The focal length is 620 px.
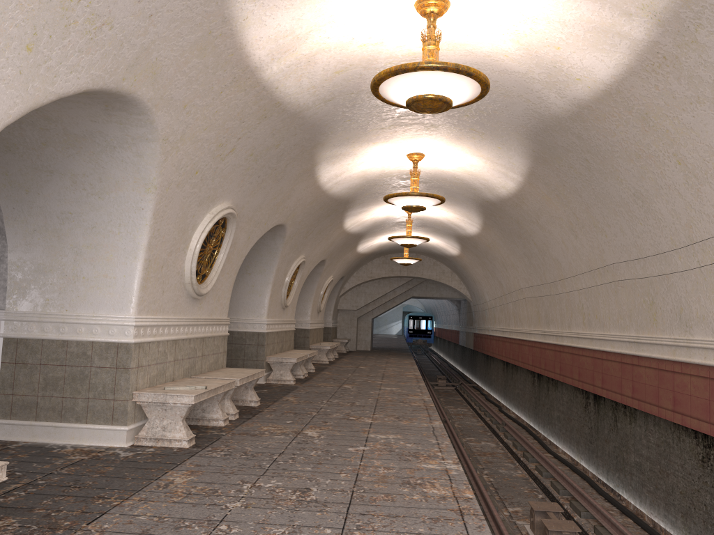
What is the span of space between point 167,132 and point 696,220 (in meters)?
4.95

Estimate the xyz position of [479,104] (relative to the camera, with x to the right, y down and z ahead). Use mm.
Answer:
(1486, -1977, 7509)

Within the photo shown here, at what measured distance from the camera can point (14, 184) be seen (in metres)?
5.74

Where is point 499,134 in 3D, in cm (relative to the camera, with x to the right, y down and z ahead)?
(190, -178, 825)

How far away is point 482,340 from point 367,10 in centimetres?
1822

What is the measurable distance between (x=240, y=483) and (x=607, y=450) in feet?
21.3

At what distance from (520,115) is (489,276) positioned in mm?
11146

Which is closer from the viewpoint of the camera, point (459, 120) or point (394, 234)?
point (459, 120)

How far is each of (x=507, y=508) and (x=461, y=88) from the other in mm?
5790

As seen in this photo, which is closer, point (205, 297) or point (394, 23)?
point (394, 23)

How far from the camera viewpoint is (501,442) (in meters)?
13.0

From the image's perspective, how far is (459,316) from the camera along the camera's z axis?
30599mm

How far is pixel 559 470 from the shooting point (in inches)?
357

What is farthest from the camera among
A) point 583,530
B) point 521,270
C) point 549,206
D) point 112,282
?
point 521,270

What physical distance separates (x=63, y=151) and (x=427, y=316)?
146ft

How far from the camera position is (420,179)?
11.8m

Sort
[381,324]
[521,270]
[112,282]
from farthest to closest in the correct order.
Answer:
[381,324] → [521,270] → [112,282]

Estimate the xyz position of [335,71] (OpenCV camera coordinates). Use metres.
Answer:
(-0.22, -2.03, 6.38)

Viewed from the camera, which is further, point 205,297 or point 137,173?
point 205,297

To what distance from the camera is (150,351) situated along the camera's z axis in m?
6.32

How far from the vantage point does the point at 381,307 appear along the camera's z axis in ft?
87.7

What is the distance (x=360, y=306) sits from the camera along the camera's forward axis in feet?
82.8

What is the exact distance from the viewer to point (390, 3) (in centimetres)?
527
